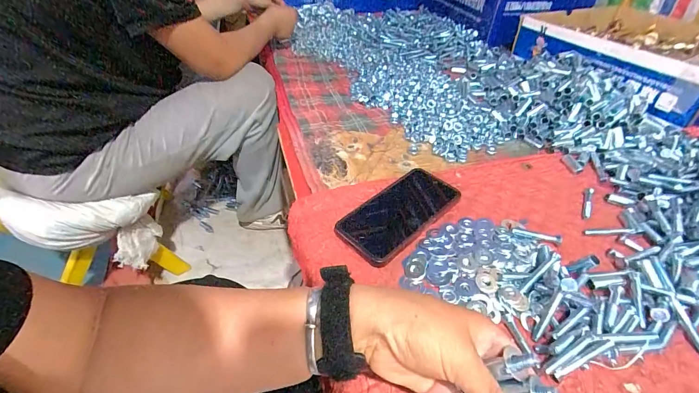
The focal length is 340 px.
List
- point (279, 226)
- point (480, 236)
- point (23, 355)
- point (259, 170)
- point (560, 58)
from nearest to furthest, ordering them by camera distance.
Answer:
point (23, 355)
point (480, 236)
point (560, 58)
point (259, 170)
point (279, 226)

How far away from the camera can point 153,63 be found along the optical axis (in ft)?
1.999

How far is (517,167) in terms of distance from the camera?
51.4 cm

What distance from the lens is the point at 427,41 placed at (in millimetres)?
927

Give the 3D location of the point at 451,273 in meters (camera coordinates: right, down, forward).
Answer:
(0.111, 0.084, 0.371)

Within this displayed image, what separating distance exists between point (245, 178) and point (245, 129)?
7.44 inches

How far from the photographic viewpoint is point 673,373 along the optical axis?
30.6 cm

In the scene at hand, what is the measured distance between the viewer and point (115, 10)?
52.4 centimetres

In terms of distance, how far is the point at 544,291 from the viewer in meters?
0.349

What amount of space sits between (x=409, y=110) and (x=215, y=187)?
2.482 ft

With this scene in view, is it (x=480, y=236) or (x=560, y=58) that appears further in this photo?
(x=560, y=58)

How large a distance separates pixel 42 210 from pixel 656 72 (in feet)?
3.626

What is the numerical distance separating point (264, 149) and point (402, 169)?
1.348 ft

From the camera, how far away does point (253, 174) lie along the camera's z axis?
2.831 ft

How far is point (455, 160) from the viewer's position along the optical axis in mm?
533

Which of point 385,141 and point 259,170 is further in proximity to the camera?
point 259,170

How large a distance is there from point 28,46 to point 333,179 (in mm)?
506

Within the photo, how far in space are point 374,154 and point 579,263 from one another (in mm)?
302

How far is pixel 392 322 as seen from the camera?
225 mm

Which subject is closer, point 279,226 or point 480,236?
point 480,236

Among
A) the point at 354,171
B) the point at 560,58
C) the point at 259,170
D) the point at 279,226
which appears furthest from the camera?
the point at 279,226

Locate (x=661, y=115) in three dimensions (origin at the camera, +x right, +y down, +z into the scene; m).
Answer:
(0.525, -0.136, 0.573)

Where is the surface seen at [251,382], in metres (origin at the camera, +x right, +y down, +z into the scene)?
(-0.070, 0.133, 0.243)
